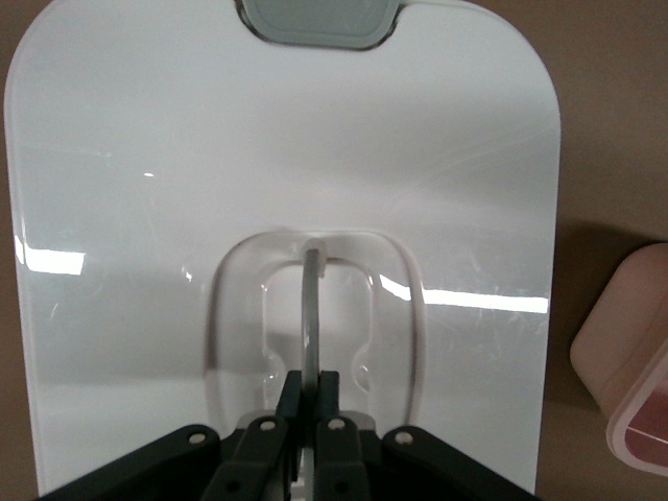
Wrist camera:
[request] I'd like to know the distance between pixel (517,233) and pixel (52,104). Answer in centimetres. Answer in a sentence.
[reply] Measured point to point, pixel (517,233) and pixel (52,104) are 20 cm apart.
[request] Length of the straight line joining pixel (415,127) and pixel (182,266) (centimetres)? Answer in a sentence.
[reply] The straight-line distance between pixel (415,127) and pixel (182,266) is 12 cm.
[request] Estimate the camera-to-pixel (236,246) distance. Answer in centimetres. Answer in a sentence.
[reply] The range from the camera to pixel (236,246) is 17 cm.
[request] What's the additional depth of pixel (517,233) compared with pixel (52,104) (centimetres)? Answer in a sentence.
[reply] Pixel (517,233) is farther from the camera than pixel (52,104) by 3 cm.
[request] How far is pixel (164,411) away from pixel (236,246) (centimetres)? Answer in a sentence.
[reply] Measured in 3D, the distance from pixel (164,411) to pixel (236,246) is 8 cm.
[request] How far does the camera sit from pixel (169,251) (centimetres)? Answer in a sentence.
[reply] In camera coordinates, pixel (169,251) has a depth of 17 cm.
